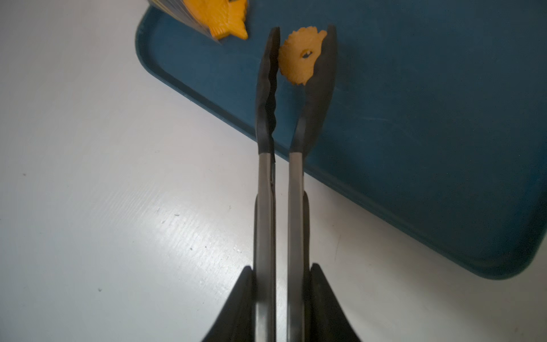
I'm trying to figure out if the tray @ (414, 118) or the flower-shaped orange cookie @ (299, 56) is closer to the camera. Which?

the flower-shaped orange cookie

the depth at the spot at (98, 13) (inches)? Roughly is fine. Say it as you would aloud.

eight inches

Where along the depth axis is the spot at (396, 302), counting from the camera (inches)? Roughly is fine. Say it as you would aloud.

seven inches

